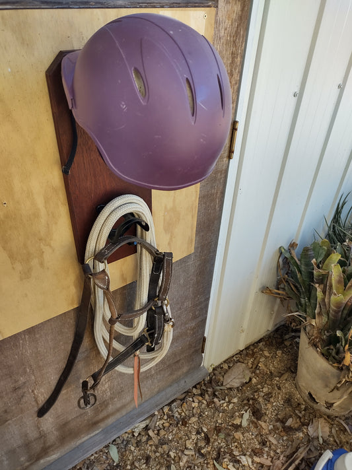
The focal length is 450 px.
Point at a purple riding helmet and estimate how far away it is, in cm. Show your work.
Location: (151, 100)
Edges: (102, 28), (204, 177)
Apparent size = √((204 - 102)² + (177 - 28)²) = 181 px
Actual size ≈ 24.2 cm
Depth = focal length × actual size / apparent size = 450 × 24.2 / 181 = 60.2 cm
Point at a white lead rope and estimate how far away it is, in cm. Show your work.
Location: (141, 280)
Edges: (119, 197), (132, 372)
Apparent size = √((132 - 119)² + (372 - 197)²) = 175 px
Actual size ≈ 35.0 cm
Depth = focal length × actual size / apparent size = 450 × 35.0 / 175 = 90.0 cm
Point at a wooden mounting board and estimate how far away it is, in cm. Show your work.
Location: (85, 169)
Edges: (51, 63), (113, 261)
Apparent size = √((113 - 51)² + (261 - 63)²) = 207 px
Actual size ≈ 35.9 cm
Depth = focal length × actual size / apparent size = 450 × 35.9 / 207 = 78.0 cm
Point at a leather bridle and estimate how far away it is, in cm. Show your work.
Location: (144, 338)
Edges: (41, 416), (157, 250)
Apparent size = √((157 - 41)² + (416 - 250)²) = 203 px
Actual size ≈ 42.4 cm
Depth = focal length × actual size / apparent size = 450 × 42.4 / 203 = 94.0 cm
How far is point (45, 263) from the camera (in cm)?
81.6
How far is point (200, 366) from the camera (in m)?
1.459
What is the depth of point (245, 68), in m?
0.887
